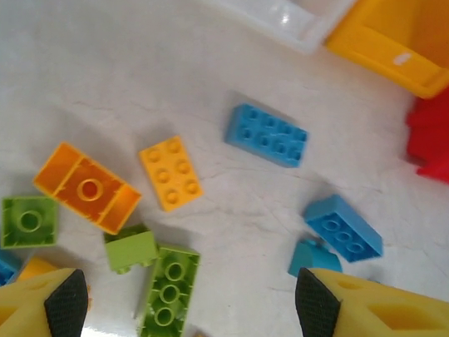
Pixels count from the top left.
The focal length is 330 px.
To crop this photo so the small blue lego at column 331, row 217 is cut out but the blue brick at column 255, row 131 stays in, which side should be trimmed: left or right?
=> Right.
Would pulling the blue brick at column 255, row 131 toward the small blue lego at column 331, row 217 mean dragging it to the left in the image?
=> No.
